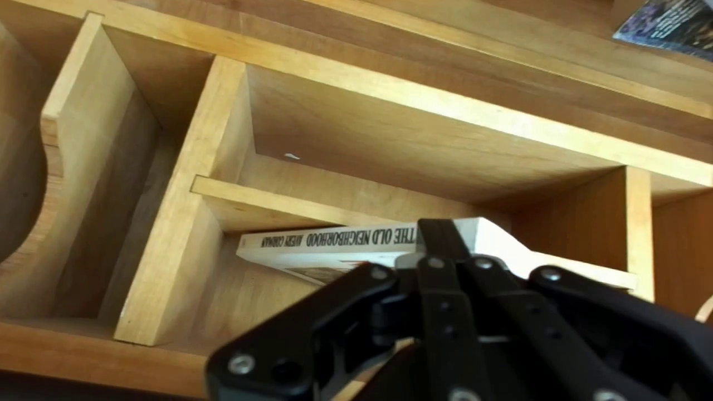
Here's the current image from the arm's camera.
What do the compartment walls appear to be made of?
They appear to be made of light-coloured wood.
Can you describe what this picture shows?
A black robotic gripper is in front of a wooden organizer with several compartments, one of which holds a white paperback book.
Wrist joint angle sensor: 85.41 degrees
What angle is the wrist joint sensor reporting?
85.41 degrees
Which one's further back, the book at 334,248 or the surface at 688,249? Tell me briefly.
the surface at 688,249
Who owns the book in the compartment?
I can't tell from the photo who owns the book.
